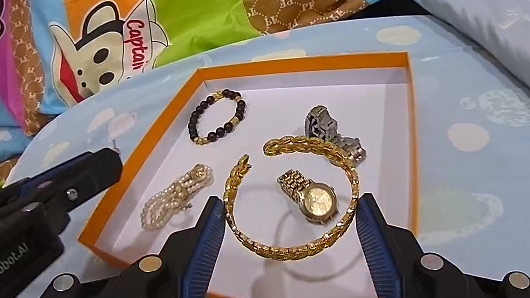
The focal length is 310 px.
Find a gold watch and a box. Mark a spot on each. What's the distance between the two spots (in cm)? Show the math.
Gold watch: at (315, 198), depth ≈ 18.1 cm
Box: at (327, 290), depth ≈ 14.7 cm
Offset across the image ≈ 4.5 cm
Depth offset = 18.1 − 14.7 = 3.4 cm
Distance = √(offset across the image² + depth offset²) = √(4.5² + 3.4²) = 5.6 cm
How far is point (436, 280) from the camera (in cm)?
6.6
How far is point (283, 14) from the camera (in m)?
0.385
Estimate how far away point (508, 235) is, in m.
0.135
